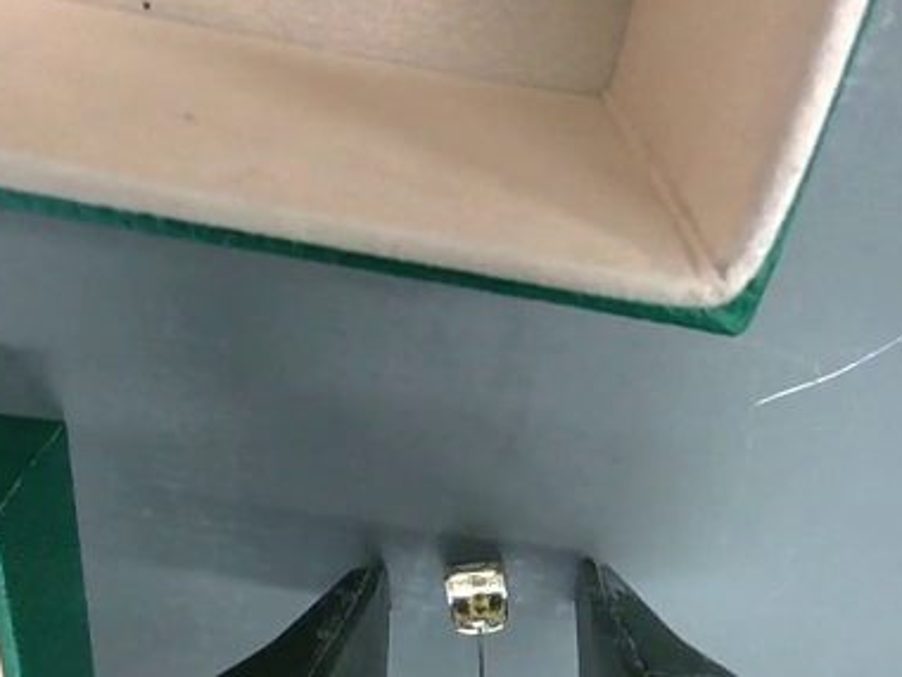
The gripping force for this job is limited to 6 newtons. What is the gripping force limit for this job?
The gripping force limit is 6 newtons.
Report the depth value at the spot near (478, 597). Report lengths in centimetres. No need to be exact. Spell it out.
fifteen centimetres
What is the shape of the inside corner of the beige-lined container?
Roughly square-cornered
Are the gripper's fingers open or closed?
Open
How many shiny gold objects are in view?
Just one
